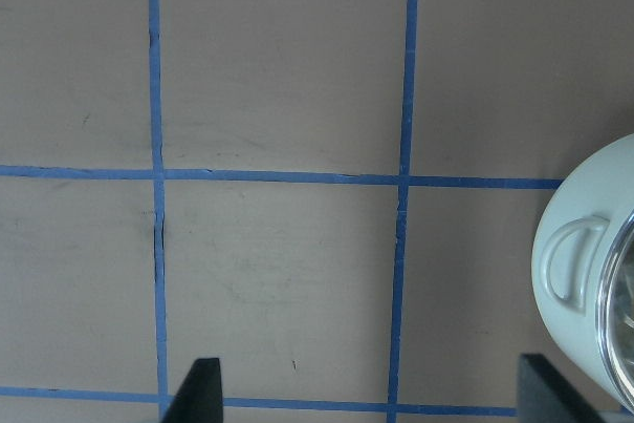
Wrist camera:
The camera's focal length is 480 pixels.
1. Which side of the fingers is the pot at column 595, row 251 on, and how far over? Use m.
0.177 to the right
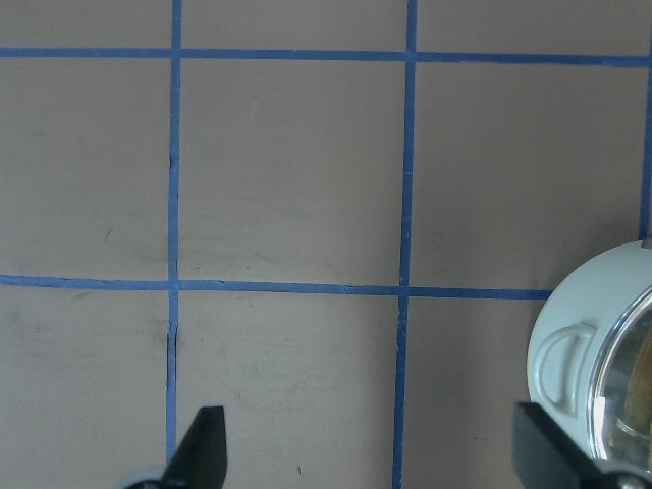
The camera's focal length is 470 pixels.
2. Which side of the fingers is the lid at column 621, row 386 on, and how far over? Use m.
0.218 to the right
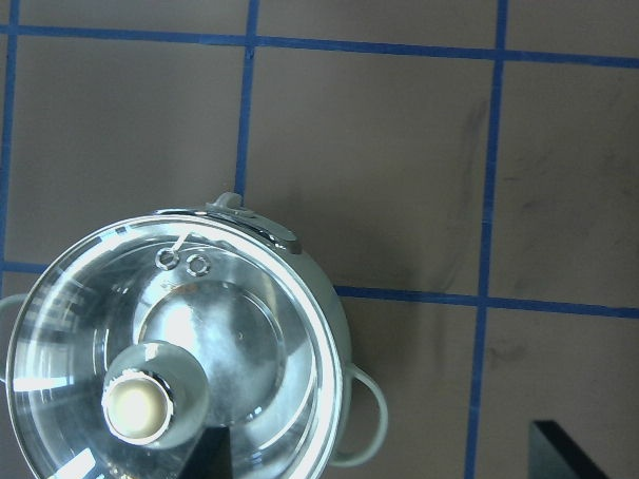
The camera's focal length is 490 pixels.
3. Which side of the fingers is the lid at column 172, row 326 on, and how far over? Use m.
0.146 to the left
